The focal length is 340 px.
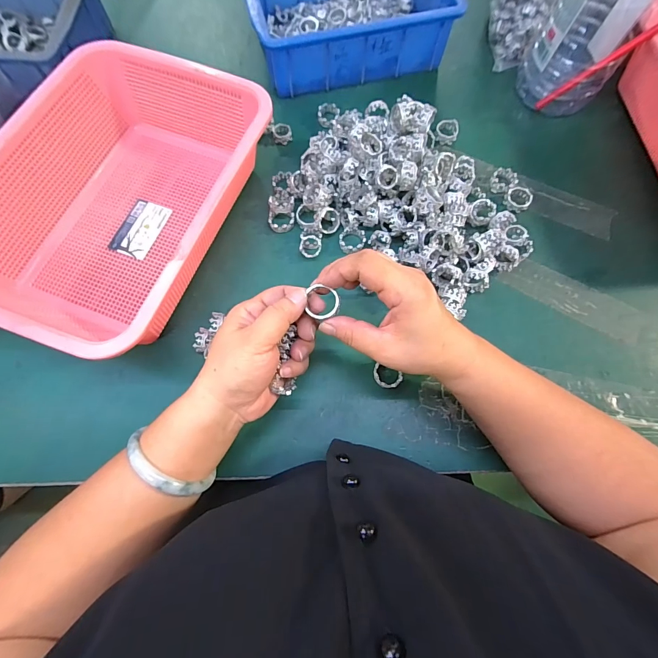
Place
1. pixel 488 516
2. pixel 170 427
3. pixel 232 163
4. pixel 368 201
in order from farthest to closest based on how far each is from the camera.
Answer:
pixel 368 201
pixel 232 163
pixel 170 427
pixel 488 516

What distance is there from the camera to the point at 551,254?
0.374m

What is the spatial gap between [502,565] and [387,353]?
0.432ft

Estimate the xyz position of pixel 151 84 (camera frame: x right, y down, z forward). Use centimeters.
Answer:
(-19.3, -26.6, 37.4)

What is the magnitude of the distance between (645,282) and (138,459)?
50.4 cm

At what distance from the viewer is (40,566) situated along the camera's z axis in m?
0.212

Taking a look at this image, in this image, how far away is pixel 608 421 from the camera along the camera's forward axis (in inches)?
10.10

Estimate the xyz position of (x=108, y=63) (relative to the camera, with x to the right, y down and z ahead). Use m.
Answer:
(-0.233, -0.281, 0.365)

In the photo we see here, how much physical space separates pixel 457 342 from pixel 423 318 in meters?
0.034

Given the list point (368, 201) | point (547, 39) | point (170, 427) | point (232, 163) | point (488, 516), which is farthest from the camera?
point (547, 39)

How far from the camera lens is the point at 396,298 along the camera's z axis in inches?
9.11

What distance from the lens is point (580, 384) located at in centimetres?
33.3

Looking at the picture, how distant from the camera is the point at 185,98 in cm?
37.4

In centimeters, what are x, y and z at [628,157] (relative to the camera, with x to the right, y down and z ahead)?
(36.0, -20.7, 41.3)

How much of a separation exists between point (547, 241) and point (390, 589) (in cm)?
37.4

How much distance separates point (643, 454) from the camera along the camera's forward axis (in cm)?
24.6

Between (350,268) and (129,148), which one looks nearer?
(350,268)

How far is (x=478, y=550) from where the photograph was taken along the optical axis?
17.7 centimetres

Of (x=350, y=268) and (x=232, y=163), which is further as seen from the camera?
(x=232, y=163)

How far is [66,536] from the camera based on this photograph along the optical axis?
218 millimetres

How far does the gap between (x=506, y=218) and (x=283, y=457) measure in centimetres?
32.7

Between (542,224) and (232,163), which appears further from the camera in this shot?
(542,224)

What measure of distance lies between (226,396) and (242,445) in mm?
96
